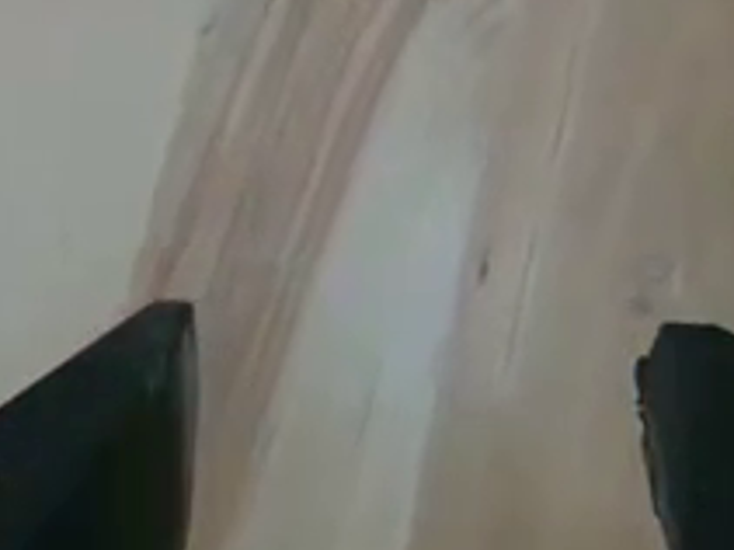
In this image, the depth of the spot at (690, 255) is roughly 6.3 inches.
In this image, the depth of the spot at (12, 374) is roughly 5.9 inches.
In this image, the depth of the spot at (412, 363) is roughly 6.1 inches.
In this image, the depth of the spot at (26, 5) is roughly 6.3 inches.
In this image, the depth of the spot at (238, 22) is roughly 6.3 inches.
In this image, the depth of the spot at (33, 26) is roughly 6.2 inches.
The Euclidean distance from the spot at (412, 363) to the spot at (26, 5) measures 3.0 inches.
